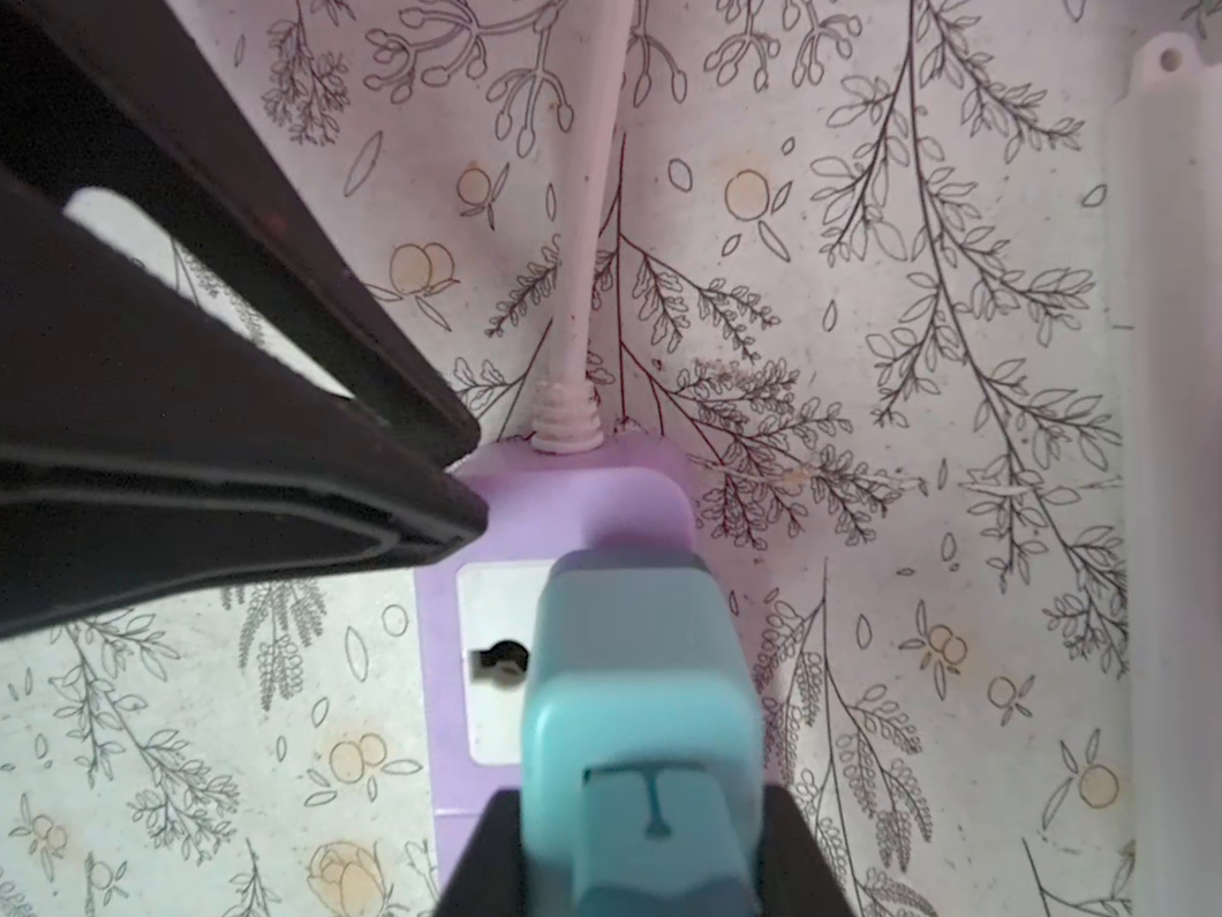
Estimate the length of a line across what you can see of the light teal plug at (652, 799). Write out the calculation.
Actual span ≈ 2.4 cm
Opposite edges: (522, 799), (761, 799)
Span in the image = 761 - 522 = 239 px
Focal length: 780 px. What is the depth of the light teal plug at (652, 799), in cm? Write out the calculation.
Distance = focal length × actual span / span in the image = 780 × 2.4 / 239 = 7.8 cm
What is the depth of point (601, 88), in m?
0.147
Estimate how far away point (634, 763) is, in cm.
7.9
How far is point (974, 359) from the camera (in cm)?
15.4
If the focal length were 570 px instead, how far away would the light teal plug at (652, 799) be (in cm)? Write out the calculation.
Distance = focal length × actual span / span in the image = 570 × 2.4 / 239 = 5.7 cm
